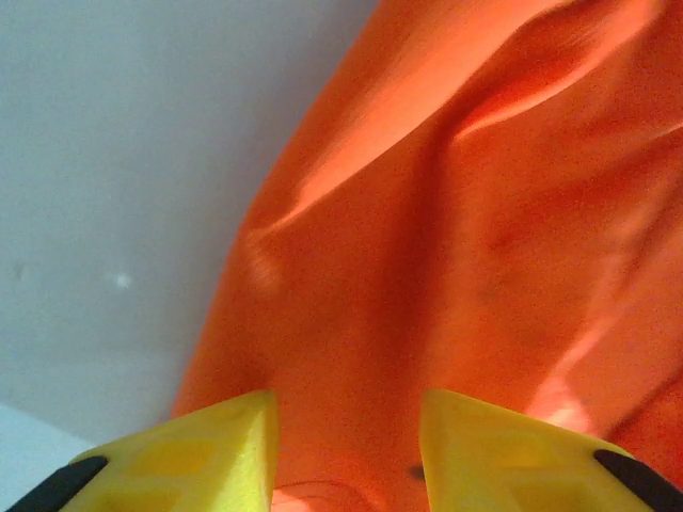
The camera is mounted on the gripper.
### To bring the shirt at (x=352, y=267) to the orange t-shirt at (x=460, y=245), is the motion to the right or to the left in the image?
right

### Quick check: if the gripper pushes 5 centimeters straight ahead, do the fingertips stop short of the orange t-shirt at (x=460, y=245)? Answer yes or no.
No.

